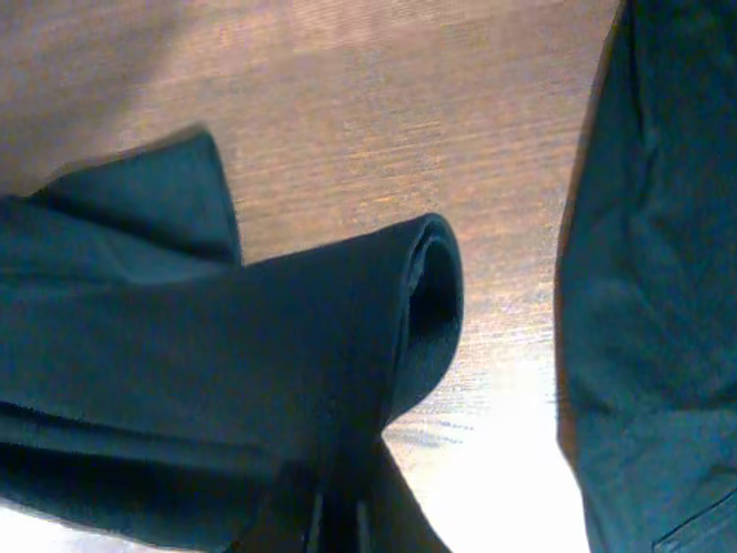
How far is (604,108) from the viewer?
0.32 meters

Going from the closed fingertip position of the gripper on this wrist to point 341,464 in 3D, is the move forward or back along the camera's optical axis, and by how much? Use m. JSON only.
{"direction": "back", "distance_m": 0.017}

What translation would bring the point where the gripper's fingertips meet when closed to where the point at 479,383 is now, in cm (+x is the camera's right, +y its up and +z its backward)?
(7.9, -3.6, -23.9)

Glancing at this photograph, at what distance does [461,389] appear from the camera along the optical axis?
0.33 m

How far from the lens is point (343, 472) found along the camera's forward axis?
0.248 ft

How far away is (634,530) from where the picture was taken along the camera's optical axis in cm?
31.9

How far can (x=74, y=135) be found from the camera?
0.34 meters

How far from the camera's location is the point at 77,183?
33.8 centimetres

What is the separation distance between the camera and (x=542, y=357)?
33.1 cm

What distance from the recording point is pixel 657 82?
31.7 centimetres

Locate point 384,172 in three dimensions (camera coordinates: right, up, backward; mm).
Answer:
(10, 69, -333)

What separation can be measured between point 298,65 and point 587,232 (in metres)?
0.22

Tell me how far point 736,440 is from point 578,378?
9.7cm

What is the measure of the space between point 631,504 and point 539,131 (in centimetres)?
24.2

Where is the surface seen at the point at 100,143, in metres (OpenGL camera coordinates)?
(-0.191, 0.094, -0.341)

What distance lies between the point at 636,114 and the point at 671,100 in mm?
21

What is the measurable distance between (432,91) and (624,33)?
124 mm

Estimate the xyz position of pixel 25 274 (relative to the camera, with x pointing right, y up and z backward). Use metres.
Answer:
(-0.236, 0.002, -0.327)

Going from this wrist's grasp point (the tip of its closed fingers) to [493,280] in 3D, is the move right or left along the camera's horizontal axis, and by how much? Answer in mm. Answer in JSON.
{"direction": "right", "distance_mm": 87}

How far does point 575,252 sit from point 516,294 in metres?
0.04

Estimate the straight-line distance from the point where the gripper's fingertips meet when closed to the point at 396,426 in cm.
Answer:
25.2

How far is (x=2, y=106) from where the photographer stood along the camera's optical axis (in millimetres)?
344
